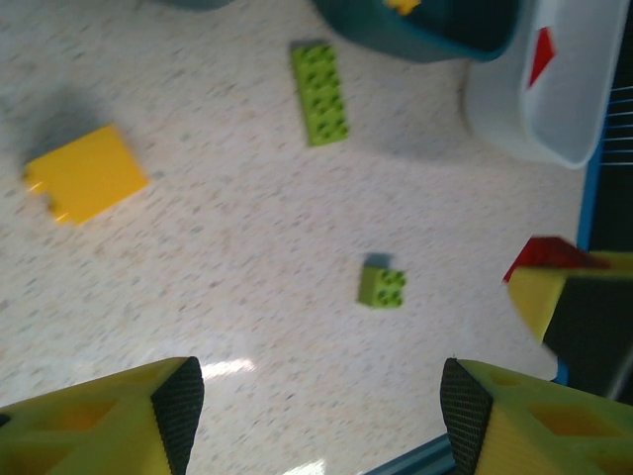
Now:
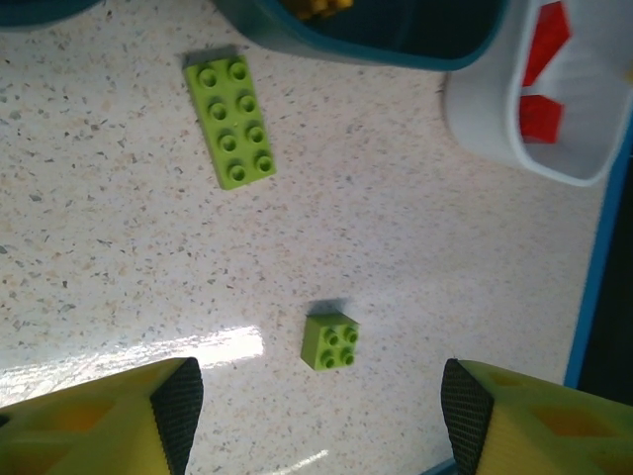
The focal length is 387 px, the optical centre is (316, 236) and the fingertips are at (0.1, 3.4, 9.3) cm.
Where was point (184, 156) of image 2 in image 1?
[286, 118]
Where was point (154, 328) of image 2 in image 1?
[254, 258]
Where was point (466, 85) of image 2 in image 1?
[483, 83]
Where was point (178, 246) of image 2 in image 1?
[275, 191]
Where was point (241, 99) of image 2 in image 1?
[331, 76]
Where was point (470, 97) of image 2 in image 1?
[487, 92]
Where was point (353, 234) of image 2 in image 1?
[397, 199]
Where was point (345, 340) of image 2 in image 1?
[396, 284]
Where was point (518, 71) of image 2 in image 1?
[527, 70]
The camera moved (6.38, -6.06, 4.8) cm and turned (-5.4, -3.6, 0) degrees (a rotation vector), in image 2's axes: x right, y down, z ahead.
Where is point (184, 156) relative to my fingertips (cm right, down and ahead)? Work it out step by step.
Match in image 1: (286, 118)
Lens distortion: small
With the camera's turn undone = (286, 118) rotated by (5.4, 3.6, 0) degrees = (310, 77)
Disparity in x = 310 - 184 = 126 px
Pixels from centre = 310 - 316 = -6 px
Depth = (focal length · move right - pixels from centre · move ahead) / disparity = (387 · 6.38 - (-6) · 4.8) / 126 = (2469.06 - (-28.8)) / 126 = 2497.86 / 126 = 19.8 cm
Right of the camera = (x - centre x) · depth / focal length = (184 - 316) · 19.8 / 387 = -6.8 cm
Down from the camera = (y - centre y) · depth / focal length = (156 - 236) · 19.8 / 387 = -4.1 cm
Offset = (right, down, depth) - fingertips = (-6.8, -4.1, 19.8) - (0.1, 3.4, 9.3) = (-6.9, -7.5, 10.5) cm
Would closing now pinch that exact spot? no
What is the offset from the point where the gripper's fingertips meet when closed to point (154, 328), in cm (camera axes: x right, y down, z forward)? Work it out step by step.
Match in image 1: (254, 258)
Lens distortion: small
With the camera's turn undone = (254, 258) rotated by (5.4, 3.6, 0) degrees = (279, 221)
Disparity in x = 279 - 154 = 125 px
Pixels from centre = 279 - 316 = -37 px
Depth = (focal length · move right - pixels from centre · move ahead) / disparity = (387 · 6.38 - (-37) · 4.8) / 125 = (2469.06 - (-177.6)) / 125 = 2646.66 / 125 = 21.2 cm
Right of the camera = (x - centre x) · depth / focal length = (154 - 316) · 21.2 / 387 = -8.9 cm
Down from the camera = (y - centre y) · depth / focal length = (328 - 236) · 21.2 / 387 = 5.0 cm
Offset = (right, down, depth) - fingertips = (-8.9, 5.0, 21.2) - (0.1, 3.4, 9.3) = (-9.0, 1.6, 11.9) cm
Would closing now pinch that exact spot? no
